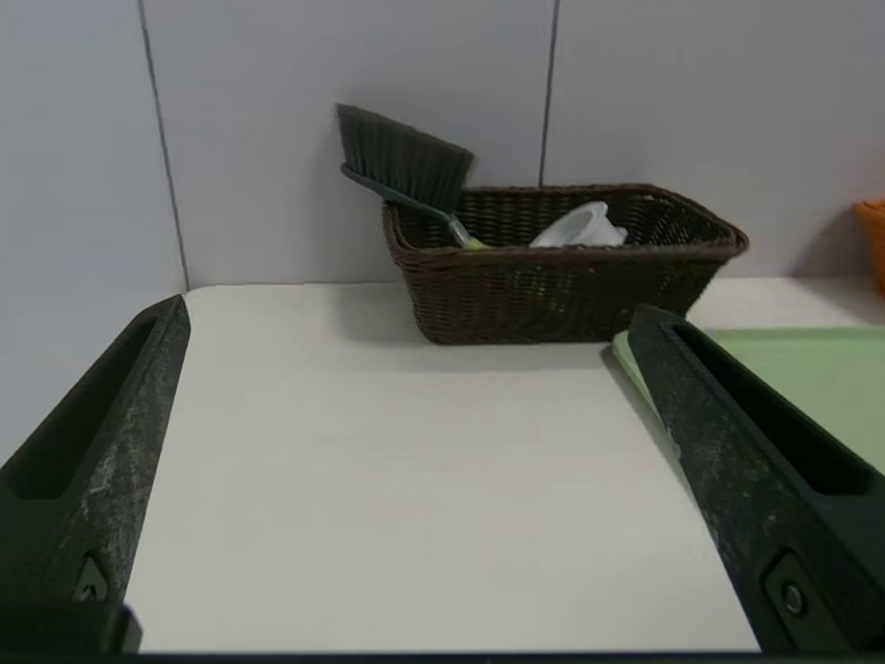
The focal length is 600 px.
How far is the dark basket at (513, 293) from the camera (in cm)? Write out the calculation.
Physical size ≈ 25.6 cm
Edge pixels: (401, 268), (729, 260)
Apparent size = √((729 − 401)² + (268 − 260)²) = 328 px
Depth = focal length × physical size / apparent size = 600 × 25.6 / 328 = 46.8 cm
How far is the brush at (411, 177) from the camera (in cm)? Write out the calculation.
Physical size ≈ 6.9 cm
Edge pixels: (397, 202), (436, 137)
Apparent size = √((436 − 397)² + (202 − 137)²) = 76 px
Depth = focal length × physical size / apparent size = 600 × 6.9 / 76 = 54.5 cm
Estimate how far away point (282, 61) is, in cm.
59.7
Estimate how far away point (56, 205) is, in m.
0.436
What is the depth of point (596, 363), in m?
0.504
